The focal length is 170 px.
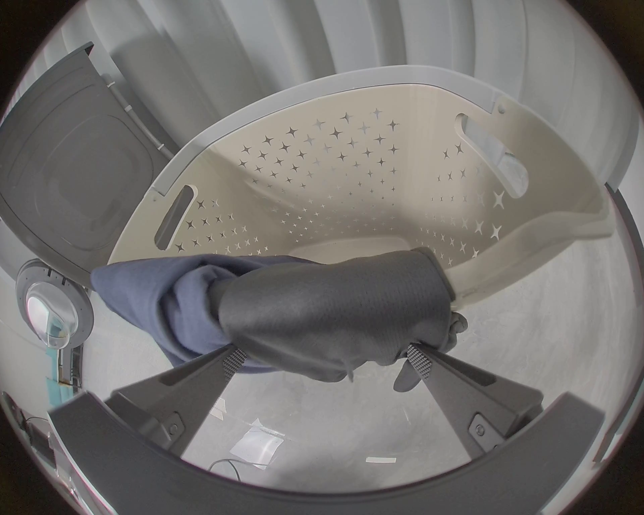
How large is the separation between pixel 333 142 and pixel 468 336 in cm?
43.2

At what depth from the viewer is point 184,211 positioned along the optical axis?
0.205 m

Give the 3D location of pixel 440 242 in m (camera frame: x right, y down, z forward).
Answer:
(0.175, -0.022, 0.228)

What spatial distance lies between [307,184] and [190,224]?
20.3 centimetres

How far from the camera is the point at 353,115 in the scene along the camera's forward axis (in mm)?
189

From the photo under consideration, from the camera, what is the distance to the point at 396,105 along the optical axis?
168 millimetres

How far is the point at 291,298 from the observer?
0.237 feet

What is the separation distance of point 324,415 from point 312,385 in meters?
0.069

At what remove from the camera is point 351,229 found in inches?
16.08

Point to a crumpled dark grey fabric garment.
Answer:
(336, 309)

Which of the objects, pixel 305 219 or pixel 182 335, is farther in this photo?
pixel 305 219

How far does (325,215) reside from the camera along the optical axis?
37.2 cm

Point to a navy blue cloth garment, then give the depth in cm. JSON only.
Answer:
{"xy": [167, 295], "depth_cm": 7.4}

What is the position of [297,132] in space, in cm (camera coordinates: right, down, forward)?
(-3.6, -17.8, 21.5)

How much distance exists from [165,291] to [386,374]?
36.5 cm

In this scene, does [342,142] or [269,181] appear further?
[269,181]

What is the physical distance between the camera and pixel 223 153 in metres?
0.232

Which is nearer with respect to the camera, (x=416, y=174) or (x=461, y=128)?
(x=461, y=128)

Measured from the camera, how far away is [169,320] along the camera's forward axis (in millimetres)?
72
